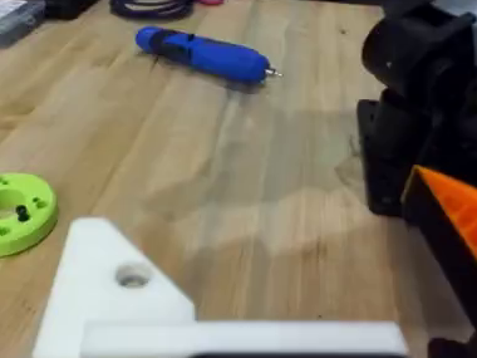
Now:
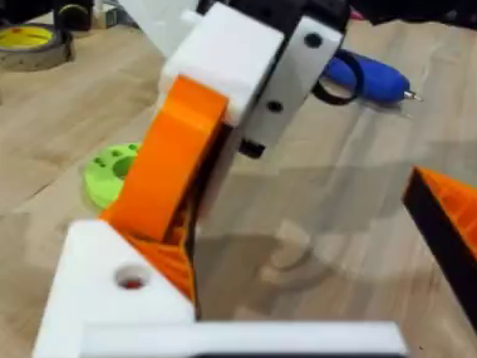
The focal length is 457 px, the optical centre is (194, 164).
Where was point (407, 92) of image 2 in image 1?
[268, 70]
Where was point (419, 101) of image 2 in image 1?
[280, 76]
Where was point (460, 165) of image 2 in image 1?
[325, 130]
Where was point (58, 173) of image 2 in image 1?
out of view
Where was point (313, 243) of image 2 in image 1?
[205, 238]
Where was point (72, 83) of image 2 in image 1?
out of view
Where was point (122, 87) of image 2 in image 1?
out of view
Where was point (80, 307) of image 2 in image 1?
on the gripper
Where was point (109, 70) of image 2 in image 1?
out of view
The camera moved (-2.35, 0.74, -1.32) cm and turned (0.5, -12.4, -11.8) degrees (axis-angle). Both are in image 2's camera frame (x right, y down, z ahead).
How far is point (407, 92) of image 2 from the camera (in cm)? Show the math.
Same point in image 1: (268, 70)
Lens distortion: small
Without the rotation = (268, 70) rotated by (-0.5, 12.4, 11.8) degrees = (393, 97)
Disparity in x = 393 − 407 = -14 px
Pixels from centre = 393 − 194 = 199 px
Depth = (focal length × move right − pixels from centre × move ahead) ÷ disparity = (457 × (-2.35) − 199 × (-1.32)) ÷ (-14) = (-1073.95 − (-262.68)) ÷ (-14) = -811.27 ÷ (-14) = 57.9 cm
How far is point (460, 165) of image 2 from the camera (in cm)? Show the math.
Same point in image 1: (325, 130)
Lens distortion: small
Without the rotation = (325, 130) rotated by (-0.5, 12.4, 11.8) degrees = (445, 172)
Disparity in x = 445 − 460 = -15 px
Pixels from centre = 445 − 194 = 251 px
Depth = (focal length × move right − pixels from centre × move ahead) ÷ disparity = (457 × (-2.35) − 251 × (-1.32)) ÷ (-15) = (-1073.95 − (-331.32)) ÷ (-15) = -742.63 ÷ (-15) = 49.5 cm
